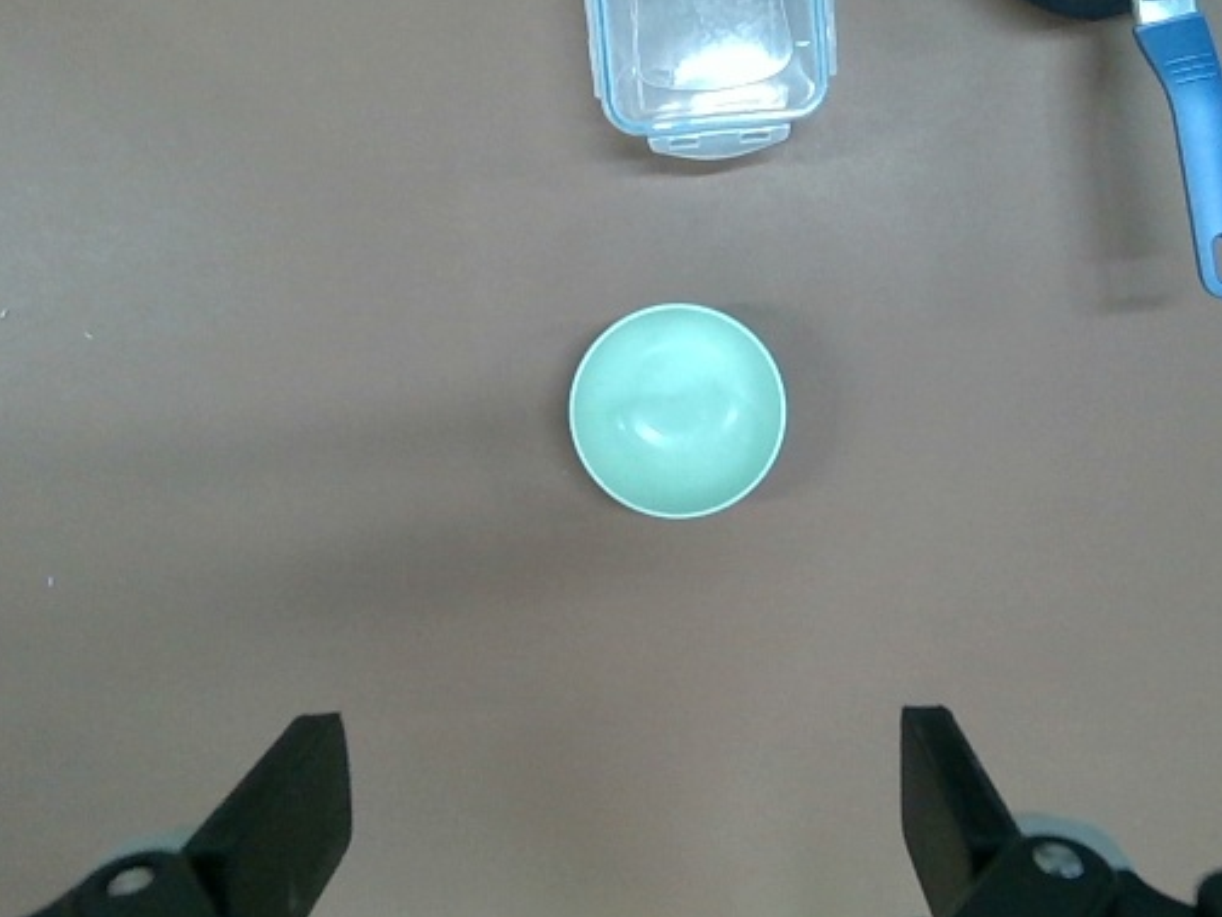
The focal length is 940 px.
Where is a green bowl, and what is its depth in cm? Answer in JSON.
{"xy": [677, 411], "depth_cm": 62.2}
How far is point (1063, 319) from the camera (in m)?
0.62
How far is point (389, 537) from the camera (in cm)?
64.5
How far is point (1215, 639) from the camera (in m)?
0.65
